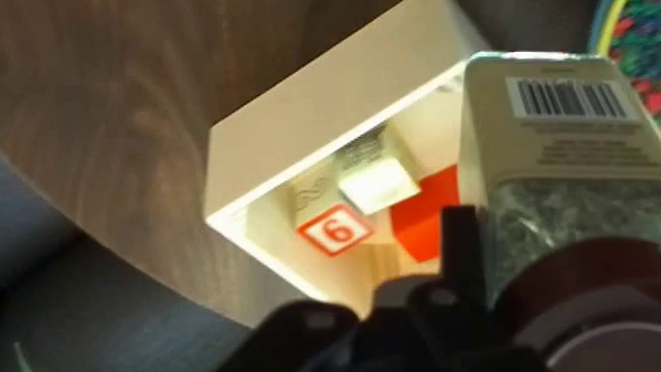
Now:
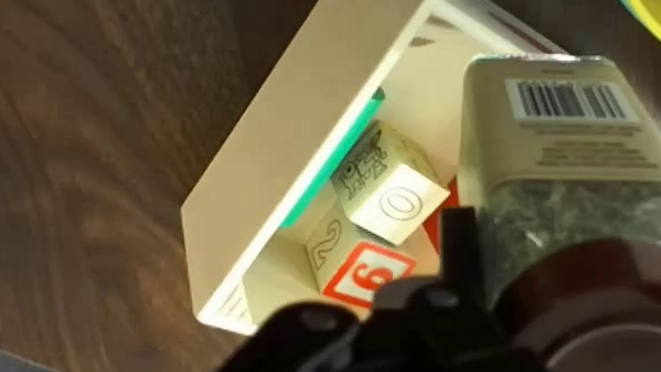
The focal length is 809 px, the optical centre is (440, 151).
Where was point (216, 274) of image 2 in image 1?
[231, 194]
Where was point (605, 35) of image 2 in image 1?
hidden
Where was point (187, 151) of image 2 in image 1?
[233, 89]
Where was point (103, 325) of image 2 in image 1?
[113, 191]
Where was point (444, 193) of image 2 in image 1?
[413, 190]
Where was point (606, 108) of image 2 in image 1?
moved
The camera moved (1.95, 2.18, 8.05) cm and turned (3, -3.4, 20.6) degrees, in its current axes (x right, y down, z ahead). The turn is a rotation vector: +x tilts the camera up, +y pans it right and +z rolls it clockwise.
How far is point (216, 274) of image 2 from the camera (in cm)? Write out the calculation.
In image 1: (231, 194)
Lens distortion: small
Without the rotation = (231, 194) rotated by (-3, 3.4, -20.6) degrees = (315, 297)
Shift in x = 315 - 216 = 99 px
Pixels from centre = 315 - 440 = -125 px
Depth = (focal length * move right - pixels from centre * move ahead) / shift = (809 * 1.95 - (-125) * 8.05) / 99 = (1577.55 - (-1006.25)) / 99 = 2583.8 / 99 = 26.1 cm
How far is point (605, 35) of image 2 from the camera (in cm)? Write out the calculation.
In image 1: hidden, so can't triangulate
Estimated depth: about 33.9 cm
